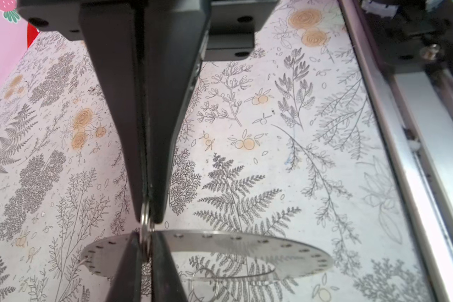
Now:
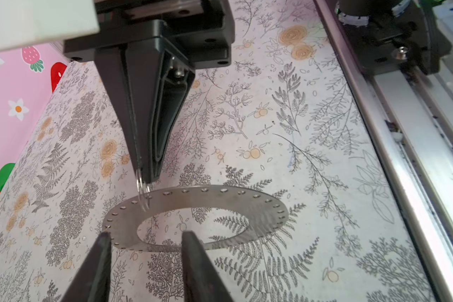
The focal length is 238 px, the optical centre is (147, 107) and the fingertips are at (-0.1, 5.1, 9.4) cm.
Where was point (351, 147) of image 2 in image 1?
[359, 151]
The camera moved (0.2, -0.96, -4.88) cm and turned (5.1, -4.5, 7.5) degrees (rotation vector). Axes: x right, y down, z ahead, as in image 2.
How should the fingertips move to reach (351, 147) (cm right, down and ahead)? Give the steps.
In image 1: (359, 151)
Lens distortion: small
Corrected for the turn = (359, 151) rotated by (-5.1, 4.5, -7.5) degrees = (405, 145)
Disparity in x = 405 − 351 = 54 px
Pixels from centre = 405 − 147 = 258 px
Depth = (focal length × move right − pixels from centre × move ahead) ÷ disparity = (238 × 0.2 − 258 × (-4.88)) ÷ 54 = (47.6 − (-1259.04)) ÷ 54 = 1306.64 ÷ 54 = 24.2 cm
Right of the camera ≈ 20.7 cm
Down from the camera ≈ 3.9 cm
From the fingertips = (right, down, depth) − fingertips = (20.7, 3.9, 24.2) − (-0.1, 5.1, 9.4) = (20.8, -1.2, 14.8) cm
If I closed now, would that point be between the fingertips? no
